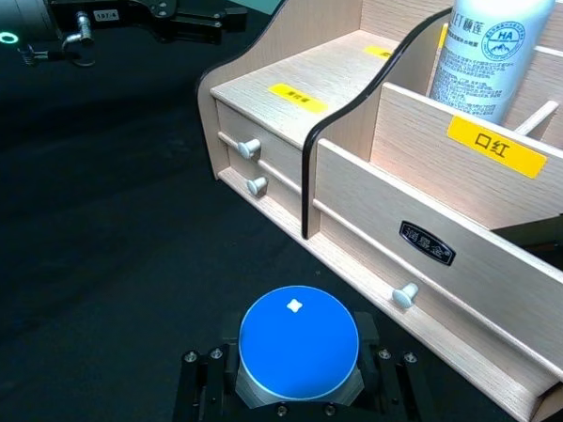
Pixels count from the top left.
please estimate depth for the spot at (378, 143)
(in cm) That's 25 cm.
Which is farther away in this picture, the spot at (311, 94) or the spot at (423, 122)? The spot at (311, 94) is the more distant one.
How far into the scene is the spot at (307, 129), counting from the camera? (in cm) About 23 cm.
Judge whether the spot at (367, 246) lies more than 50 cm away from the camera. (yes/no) No
